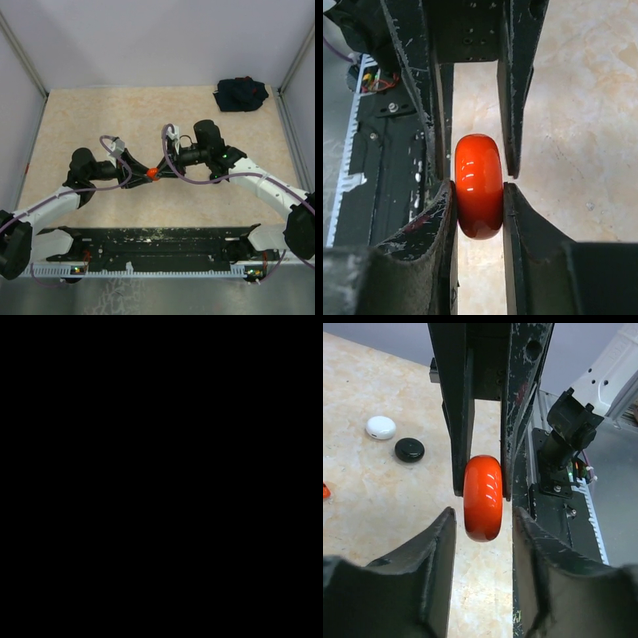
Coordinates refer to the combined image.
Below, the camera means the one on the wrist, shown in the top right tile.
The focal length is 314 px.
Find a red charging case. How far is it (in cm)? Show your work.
Position in the image: (477, 183)
Edges: (477, 134), (481, 238)
Size in the image = √((481 − 477)² + (238 − 134)²) = 104 px
Actual size ≈ 4.5 cm
Distance = focal length × actual size ÷ size in the image = 314 × 4.5 ÷ 104 = 13.6 cm
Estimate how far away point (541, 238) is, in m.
0.082
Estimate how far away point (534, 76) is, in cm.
42.3
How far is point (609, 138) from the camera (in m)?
0.360
